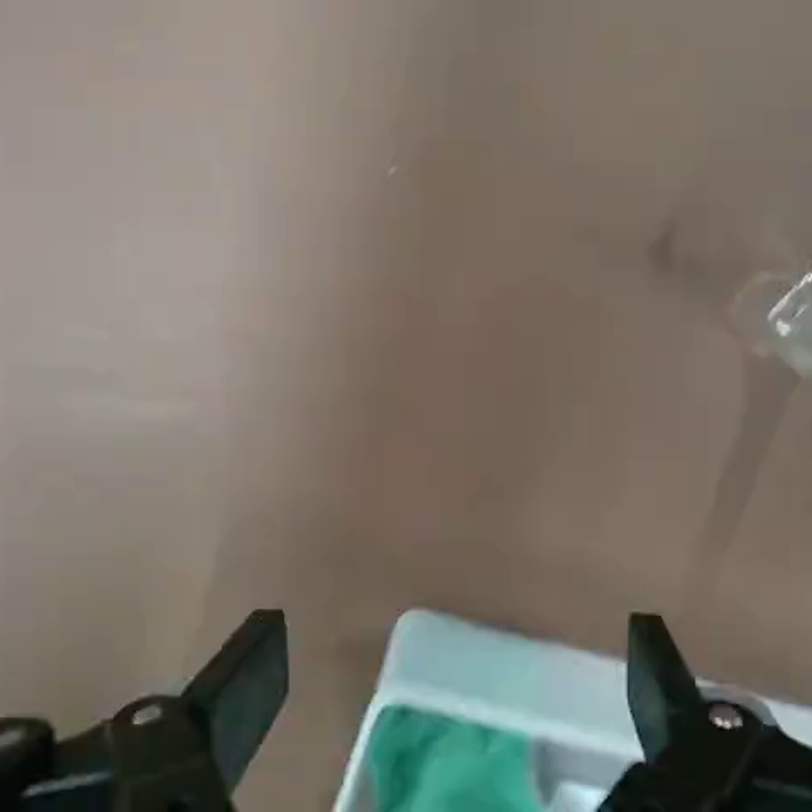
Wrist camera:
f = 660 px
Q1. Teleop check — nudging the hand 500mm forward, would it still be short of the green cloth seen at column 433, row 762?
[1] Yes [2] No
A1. 2

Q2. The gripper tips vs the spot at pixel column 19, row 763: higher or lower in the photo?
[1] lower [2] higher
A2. 2

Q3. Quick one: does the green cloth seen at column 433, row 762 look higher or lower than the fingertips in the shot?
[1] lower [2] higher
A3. 1

